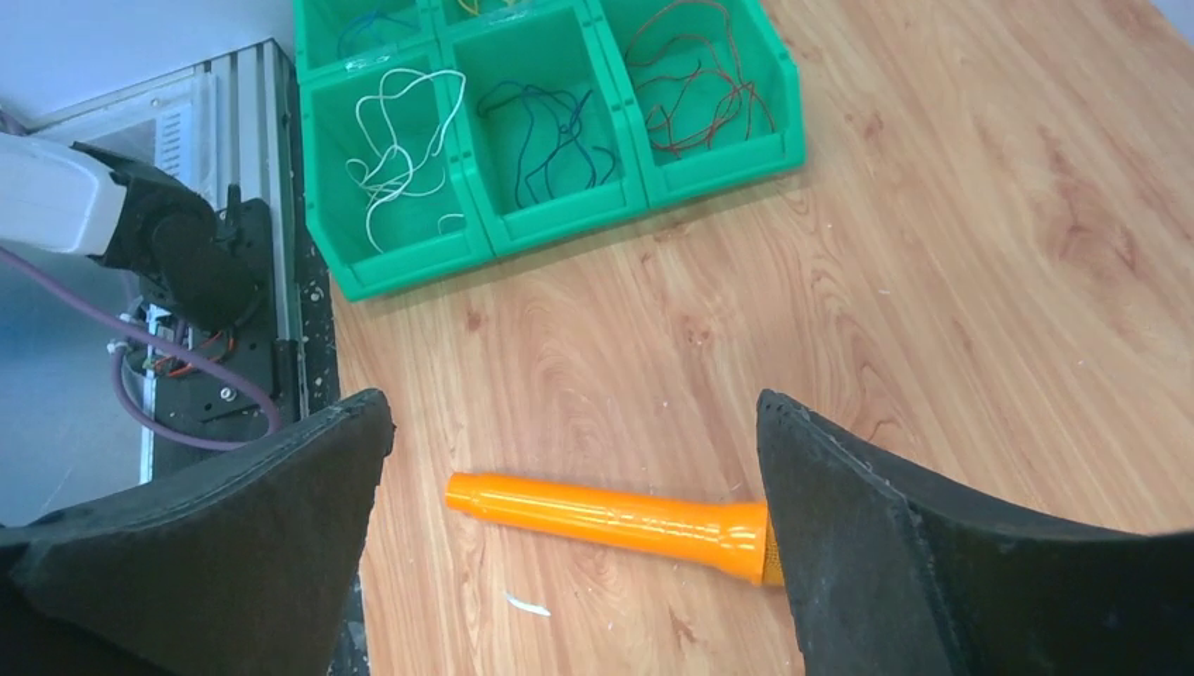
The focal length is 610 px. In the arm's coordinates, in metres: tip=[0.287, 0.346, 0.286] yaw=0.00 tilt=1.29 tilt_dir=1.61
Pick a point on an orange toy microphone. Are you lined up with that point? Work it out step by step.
Orange toy microphone: pixel (718, 535)
Spot straight below the gripper: (634, 521)
Offset right in the image: about 0.049 m
Offset up in the image: about -0.010 m
Image right, in the arm's axes = (cos(yaw), sin(yaw)) = (cos(0.00), sin(0.00)) = (1.000, 0.000)
Image up, in the arm's axes = (-sin(yaw), cos(yaw)) = (0.000, 1.000)
Move = offset right * image right + offset up * image up = 0.049 * (1.000, 0.000) + (-0.010) * (0.000, 1.000) = (0.049, -0.010) m
Target = tip + move = (0.287, 0.346) + (0.049, -0.010) = (0.336, 0.336) m
Distance to move = sqrt(0.049^2 + (-0.010)^2) = 0.050 m
Lined up (within 0.02 m)? 0.050 >= 0.02, so no
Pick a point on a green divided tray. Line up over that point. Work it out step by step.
Green divided tray: pixel (558, 45)
Spot straight below the gripper: (634, 521)
Offset right in the image: about -0.050 m
Offset up in the image: about 0.379 m
Image right, in the arm's axes = (cos(yaw), sin(yaw)) = (cos(0.00), sin(0.00)) = (1.000, 0.000)
Image up, in the arm's axes = (-sin(yaw), cos(yaw)) = (0.000, 1.000)
Move = offset right * image right + offset up * image up = -0.050 * (1.000, 0.000) + 0.379 * (0.000, 1.000) = (-0.050, 0.379) m
Target = tip + move = (0.287, 0.346) + (-0.050, 0.379) = (0.237, 0.725) m
Distance to move = sqrt((-0.050)^2 + 0.379^2) = 0.382 m
Already lined up (within 0.02 m)? 0.382 >= 0.02, so no
